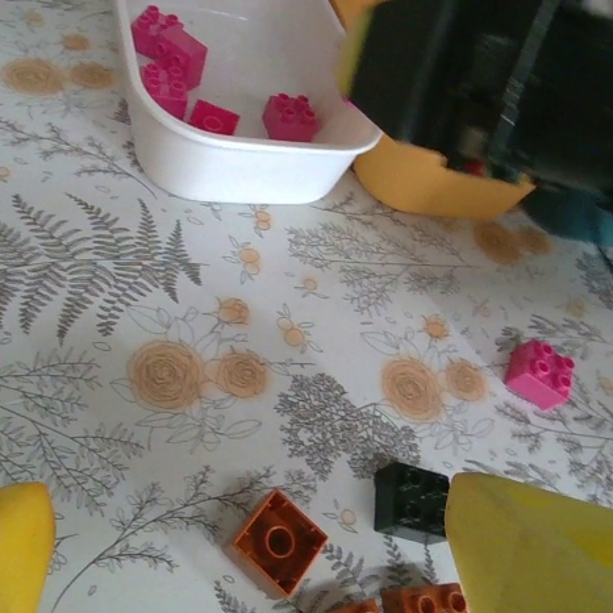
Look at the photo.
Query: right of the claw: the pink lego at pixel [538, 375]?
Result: Yes.
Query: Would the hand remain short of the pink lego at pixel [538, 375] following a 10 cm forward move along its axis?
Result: Yes.
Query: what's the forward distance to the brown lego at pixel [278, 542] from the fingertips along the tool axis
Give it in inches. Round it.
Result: Approximately 3 in.
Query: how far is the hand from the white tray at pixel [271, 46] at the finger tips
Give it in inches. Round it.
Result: Approximately 17 in.
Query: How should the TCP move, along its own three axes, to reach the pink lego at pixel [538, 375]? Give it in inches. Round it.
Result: Right 7 in, then down 4 in, then forward 8 in.
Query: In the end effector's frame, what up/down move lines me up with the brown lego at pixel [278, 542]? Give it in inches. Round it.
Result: Down 4 in.
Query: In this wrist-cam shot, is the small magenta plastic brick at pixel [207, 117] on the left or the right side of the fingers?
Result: Left.
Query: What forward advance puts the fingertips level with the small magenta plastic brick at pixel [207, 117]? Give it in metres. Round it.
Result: Approximately 0.30 m.
